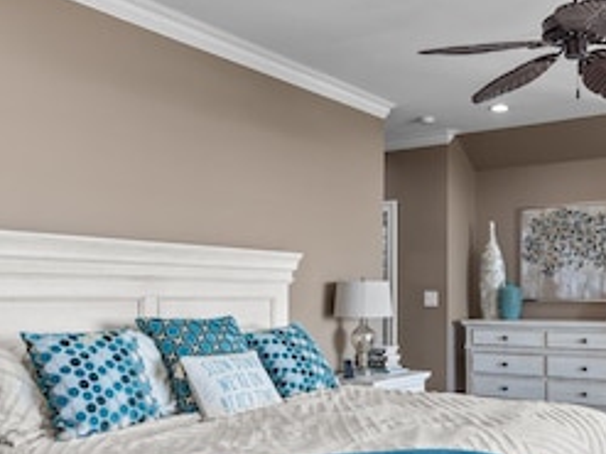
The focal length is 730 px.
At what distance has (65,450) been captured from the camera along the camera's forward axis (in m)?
2.42

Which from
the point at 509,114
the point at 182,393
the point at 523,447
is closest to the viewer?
the point at 523,447

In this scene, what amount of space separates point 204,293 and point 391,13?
1694mm

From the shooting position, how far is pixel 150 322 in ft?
10.8

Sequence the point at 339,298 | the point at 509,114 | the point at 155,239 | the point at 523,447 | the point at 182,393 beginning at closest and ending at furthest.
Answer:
1. the point at 523,447
2. the point at 182,393
3. the point at 155,239
4. the point at 339,298
5. the point at 509,114

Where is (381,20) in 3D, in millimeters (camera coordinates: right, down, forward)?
(421, -1036, 3847)

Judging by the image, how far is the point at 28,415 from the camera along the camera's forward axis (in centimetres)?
264

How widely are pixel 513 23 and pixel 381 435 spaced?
7.68ft

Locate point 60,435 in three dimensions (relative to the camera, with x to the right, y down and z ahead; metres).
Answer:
(-0.83, 0.73, 2.60)

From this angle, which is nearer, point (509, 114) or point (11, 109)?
point (11, 109)

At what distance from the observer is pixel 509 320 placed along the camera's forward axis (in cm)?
604

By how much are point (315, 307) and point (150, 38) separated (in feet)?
6.09

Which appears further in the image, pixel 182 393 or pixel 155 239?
pixel 155 239

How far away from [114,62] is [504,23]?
1924 millimetres

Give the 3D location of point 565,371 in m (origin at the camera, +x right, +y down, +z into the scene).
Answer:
(2.11, 1.16, 5.58)

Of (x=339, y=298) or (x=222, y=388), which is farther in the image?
(x=339, y=298)

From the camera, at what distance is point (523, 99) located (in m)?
5.21

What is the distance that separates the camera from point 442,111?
5610 millimetres

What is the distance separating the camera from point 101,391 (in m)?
2.72

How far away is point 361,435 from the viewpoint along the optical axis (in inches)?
96.5

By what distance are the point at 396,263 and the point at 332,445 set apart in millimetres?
4148

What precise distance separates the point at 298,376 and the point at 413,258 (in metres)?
3.06

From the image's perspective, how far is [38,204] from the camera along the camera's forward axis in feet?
10.9
